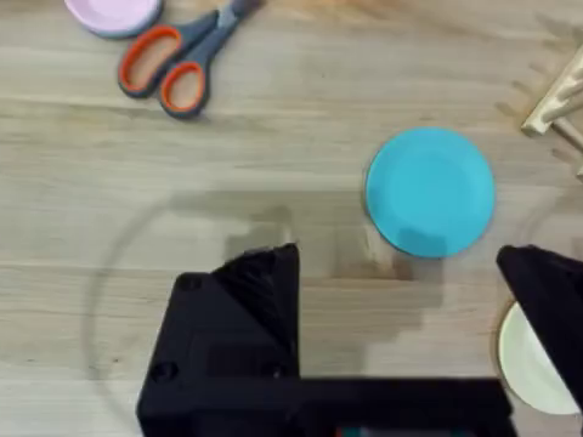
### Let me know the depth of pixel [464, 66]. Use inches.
15.9 inches

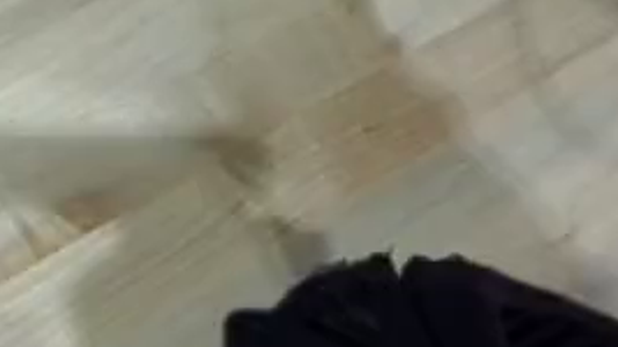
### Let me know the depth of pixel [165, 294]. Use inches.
15.0 inches

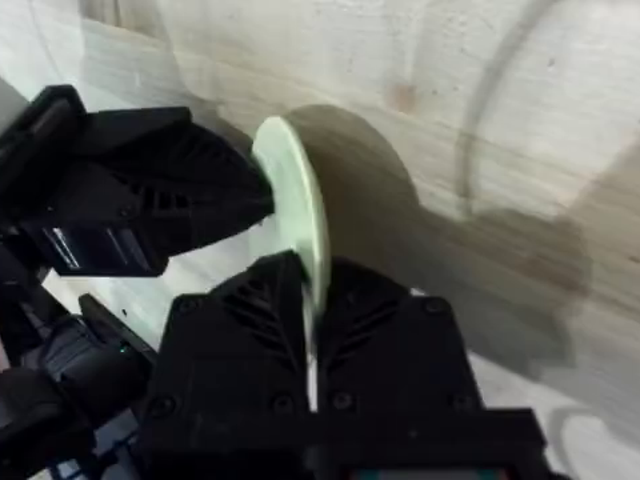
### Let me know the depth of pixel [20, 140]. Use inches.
8.4 inches

